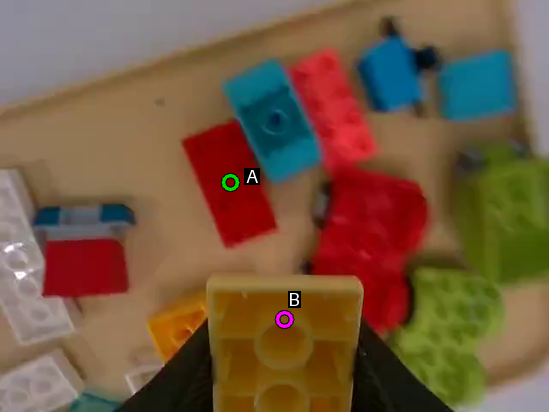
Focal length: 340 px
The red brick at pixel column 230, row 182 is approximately 3.3 cm in width.
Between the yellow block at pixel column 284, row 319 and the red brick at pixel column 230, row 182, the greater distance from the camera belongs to the red brick.
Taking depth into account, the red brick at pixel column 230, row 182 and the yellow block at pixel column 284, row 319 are 12.1 cm apart.
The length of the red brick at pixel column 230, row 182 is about 6.4 cm.
